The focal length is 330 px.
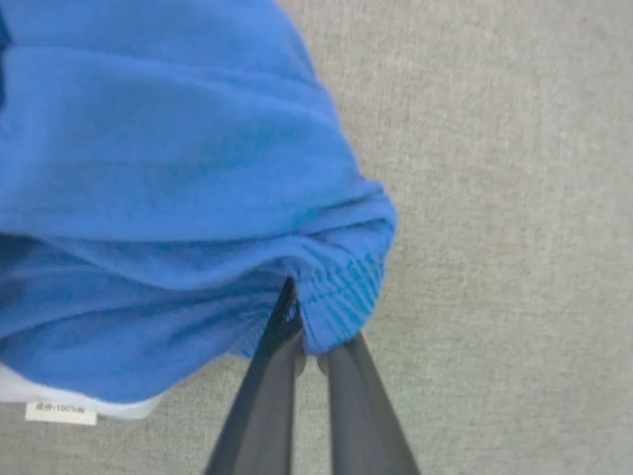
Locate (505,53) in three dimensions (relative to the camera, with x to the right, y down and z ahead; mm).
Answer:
(98, -96, 166)

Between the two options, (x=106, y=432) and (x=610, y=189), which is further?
(x=610, y=189)

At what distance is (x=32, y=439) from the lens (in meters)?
0.120

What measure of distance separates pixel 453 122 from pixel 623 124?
0.360ft

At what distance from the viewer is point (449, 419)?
13.6 cm

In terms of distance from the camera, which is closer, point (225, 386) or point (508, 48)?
point (225, 386)

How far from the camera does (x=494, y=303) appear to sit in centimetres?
14.2

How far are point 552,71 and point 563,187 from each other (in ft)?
0.217

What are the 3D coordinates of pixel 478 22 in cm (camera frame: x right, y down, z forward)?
(8.4, -11.2, 16.6)

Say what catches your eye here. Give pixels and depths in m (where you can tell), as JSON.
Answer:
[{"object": "label", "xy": [61, 413], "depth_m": 0.122}, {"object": "garment", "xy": [143, 165]}]

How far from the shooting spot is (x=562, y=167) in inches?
6.31

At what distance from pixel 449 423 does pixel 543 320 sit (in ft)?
0.205

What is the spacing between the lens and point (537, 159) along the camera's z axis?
158 millimetres

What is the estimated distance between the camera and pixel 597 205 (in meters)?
0.161

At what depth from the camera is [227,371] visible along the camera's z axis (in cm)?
12.6

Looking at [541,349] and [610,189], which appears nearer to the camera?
[541,349]

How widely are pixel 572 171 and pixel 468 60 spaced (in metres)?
0.077

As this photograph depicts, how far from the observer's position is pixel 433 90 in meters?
0.153
